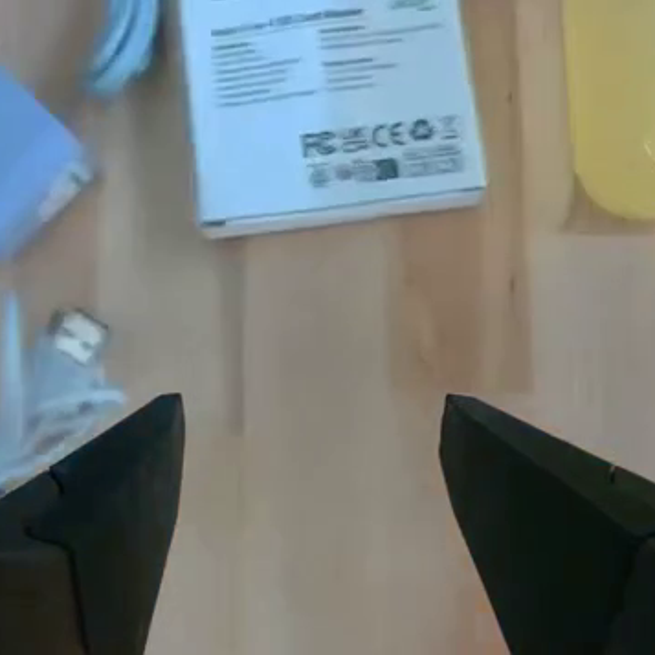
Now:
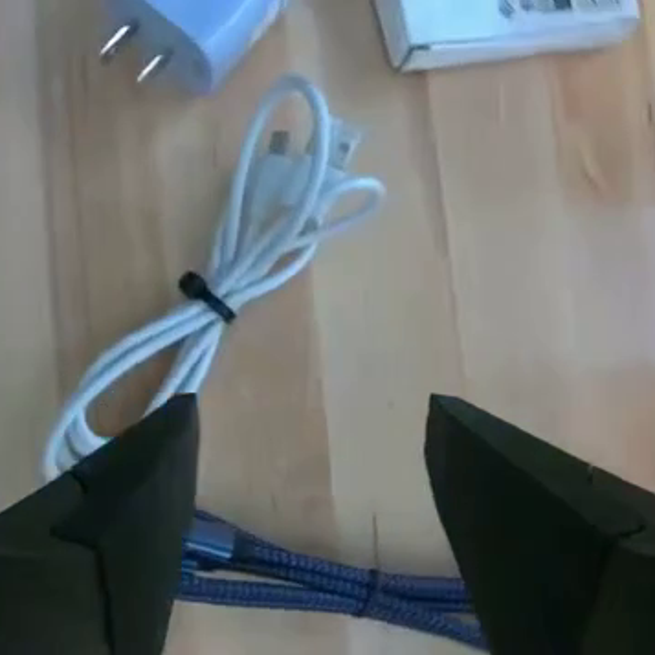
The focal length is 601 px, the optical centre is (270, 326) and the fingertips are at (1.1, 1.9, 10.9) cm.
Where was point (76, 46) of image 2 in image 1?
out of view
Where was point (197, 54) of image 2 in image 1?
out of view
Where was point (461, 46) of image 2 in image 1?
[260, 220]
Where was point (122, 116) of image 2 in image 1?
out of view
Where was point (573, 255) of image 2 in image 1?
[391, 445]
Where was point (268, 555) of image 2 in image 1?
out of view
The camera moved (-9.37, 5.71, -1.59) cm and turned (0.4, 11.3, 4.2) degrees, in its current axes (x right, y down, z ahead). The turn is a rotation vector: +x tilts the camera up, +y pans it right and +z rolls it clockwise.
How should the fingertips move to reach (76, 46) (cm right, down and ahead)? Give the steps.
Match in image 1: out of view, so can't triangulate
Estimated depth: about 17.5 cm
Right of the camera = (x - centre x) * depth / focal length = (76 - 270) * 17.5 / 601 = -5.6 cm
Down from the camera = (y - centre y) * depth / focal length = (46 - 326) * 17.5 / 601 = -8.2 cm
From the fingertips = (right, down, depth) - fingertips = (-5.6, -8.2, 17.5) - (1.1, 1.9, 10.9) = (-6.7, -10.1, 6.6) cm
Between the fingers? no
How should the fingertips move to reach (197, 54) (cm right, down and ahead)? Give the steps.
Match in image 1: out of view, so can't triangulate
Estimated depth: about 16.4 cm
Right of the camera = (x - centre x) * depth / focal length = (197 - 270) * 16.4 / 601 = -2.0 cm
Down from the camera = (y - centre y) * depth / focal length = (54 - 326) * 16.4 / 601 = -7.4 cm
From the fingertips = (right, down, depth) - fingertips = (-2.0, -7.4, 16.4) - (1.1, 1.9, 10.9) = (-3.1, -9.3, 5.5) cm
Between the fingers? no
